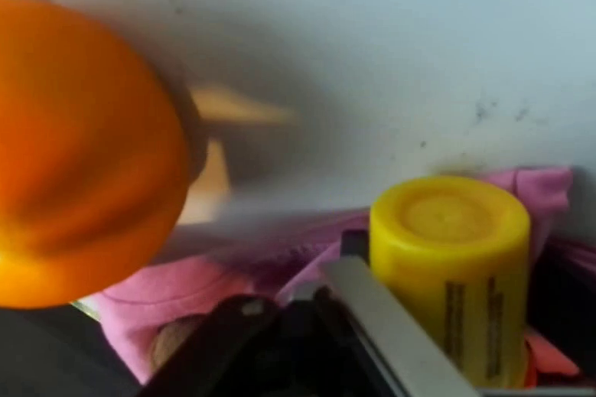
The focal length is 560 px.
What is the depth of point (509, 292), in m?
0.12
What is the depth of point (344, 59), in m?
0.13
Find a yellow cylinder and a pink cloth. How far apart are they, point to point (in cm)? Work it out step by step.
Yellow cylinder: pixel (451, 276), depth ≈ 11.9 cm
Pink cloth: pixel (179, 290), depth ≈ 16.7 cm
Offset across the image ≈ 7.2 cm
Depth offset = 16.7 - 11.9 = 4.8 cm
Total distance = √(offset across the image² + depth offset²) = √(7.2² + 4.8²) = 8.7 cm
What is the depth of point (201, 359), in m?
0.10
